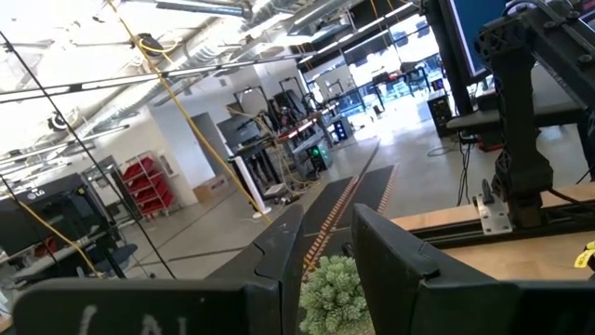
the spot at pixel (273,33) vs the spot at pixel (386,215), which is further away spot at pixel (273,33)
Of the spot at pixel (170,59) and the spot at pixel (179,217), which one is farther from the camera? spot at pixel (179,217)
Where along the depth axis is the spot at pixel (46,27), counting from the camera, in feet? 10.5
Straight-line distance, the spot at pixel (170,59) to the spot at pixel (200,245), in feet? 9.8
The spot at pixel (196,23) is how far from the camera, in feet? 15.0
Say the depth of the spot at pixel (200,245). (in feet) 13.2
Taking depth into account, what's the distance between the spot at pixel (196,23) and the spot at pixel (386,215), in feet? 13.2
